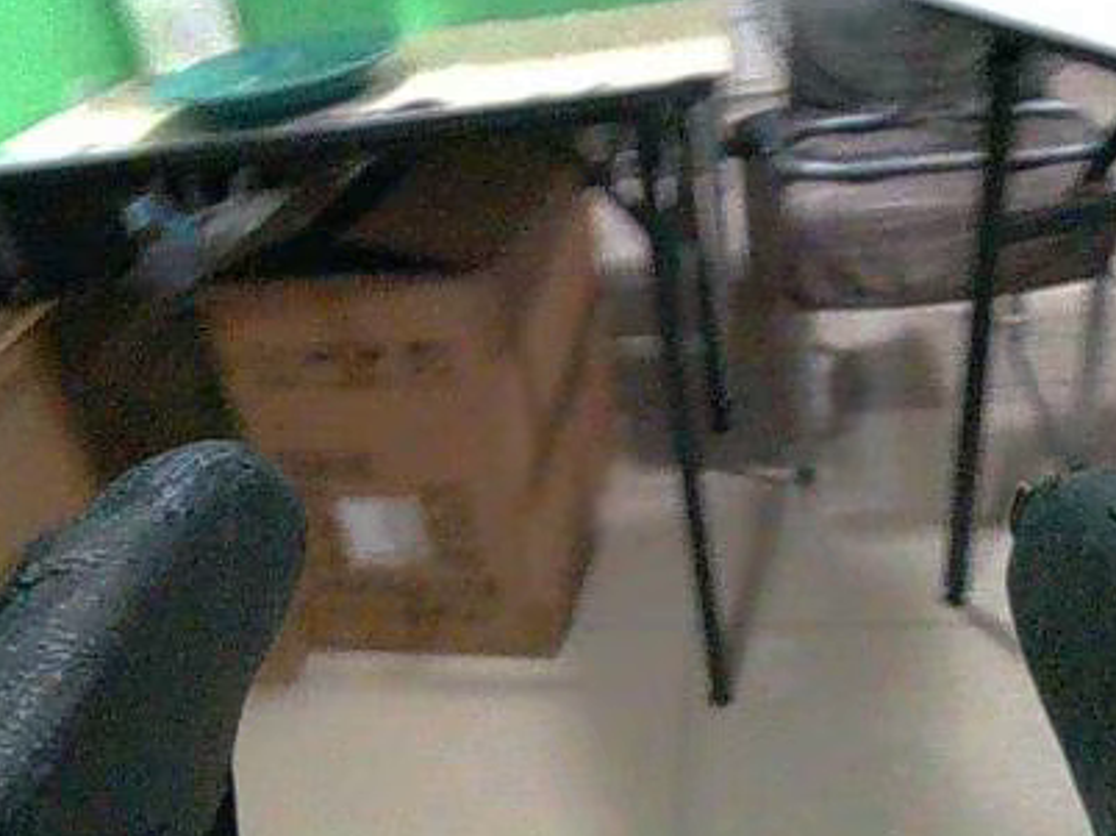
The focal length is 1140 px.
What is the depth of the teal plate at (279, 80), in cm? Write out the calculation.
Actual size ≈ 17.7 cm
Opposite edges: (170, 102), (383, 60)
Apparent size = sqrt((383 - 170)^2 + (102 - 60)^2) = 217 px
Depth = focal length * actual size / apparent size = 1140 * 17.7 / 217 = 93.0 cm
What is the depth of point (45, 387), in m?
1.094
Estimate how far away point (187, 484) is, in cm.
8.6
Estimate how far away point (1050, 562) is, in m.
0.095
